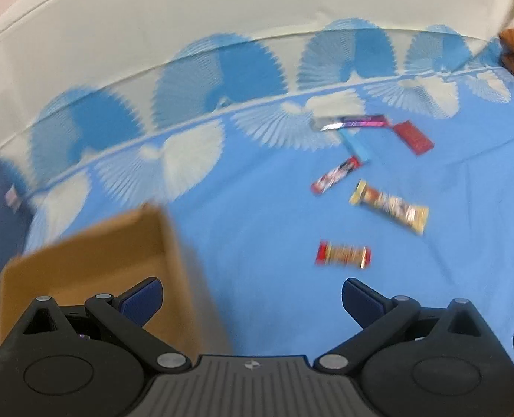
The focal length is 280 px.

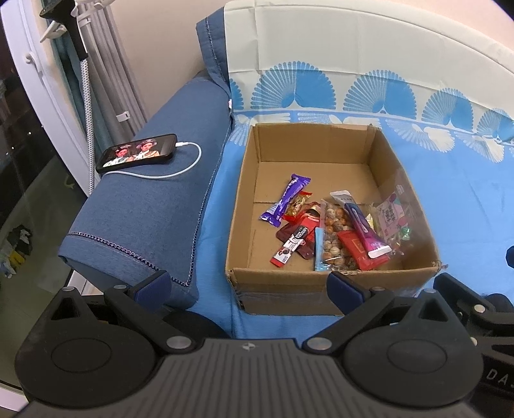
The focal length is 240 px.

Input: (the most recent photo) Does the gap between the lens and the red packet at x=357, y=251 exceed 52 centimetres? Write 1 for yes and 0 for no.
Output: 0
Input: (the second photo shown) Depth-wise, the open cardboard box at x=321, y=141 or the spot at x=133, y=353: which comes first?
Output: the spot at x=133, y=353
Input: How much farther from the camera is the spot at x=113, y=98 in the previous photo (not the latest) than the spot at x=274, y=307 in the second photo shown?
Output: 11.1 centimetres
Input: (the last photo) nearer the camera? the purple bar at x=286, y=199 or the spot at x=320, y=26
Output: the purple bar at x=286, y=199
